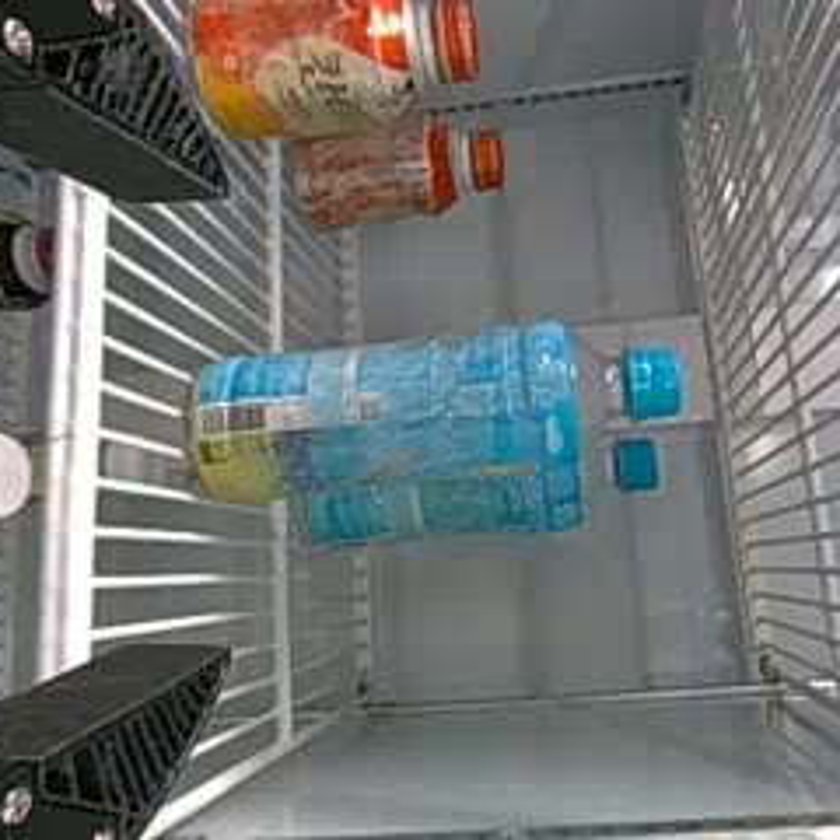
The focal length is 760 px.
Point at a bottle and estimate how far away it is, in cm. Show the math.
Position in the image: (316, 68)
Opposite edges: (197, 70), (477, 70)
Apparent span = 477 − 197 = 280 px
True span ≈ 12.8 cm
Distance = focal length × true span ÷ apparent span = 760 × 12.8 ÷ 280 = 34.7 cm
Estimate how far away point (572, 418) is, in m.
0.305
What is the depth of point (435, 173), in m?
0.467
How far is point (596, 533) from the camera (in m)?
0.572
